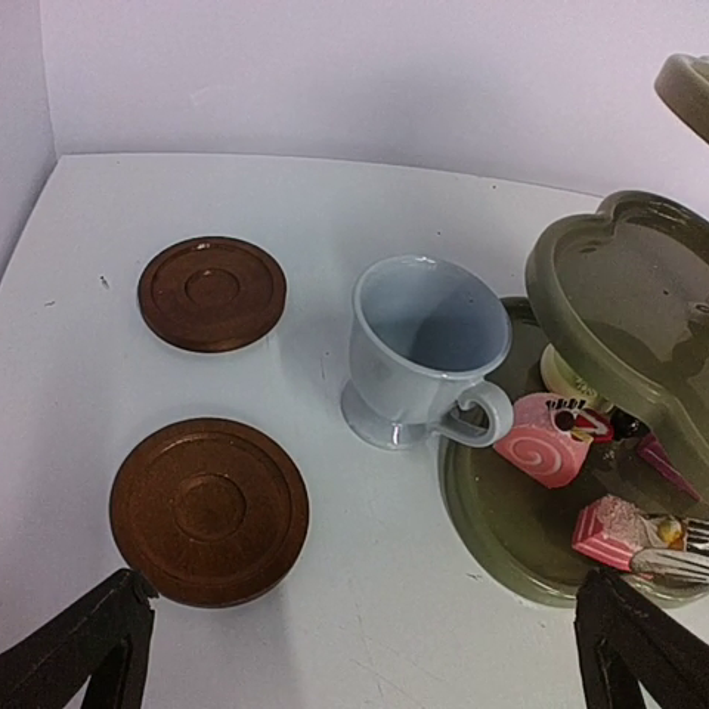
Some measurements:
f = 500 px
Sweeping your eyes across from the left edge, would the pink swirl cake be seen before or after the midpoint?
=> after
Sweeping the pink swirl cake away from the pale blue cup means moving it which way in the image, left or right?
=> right
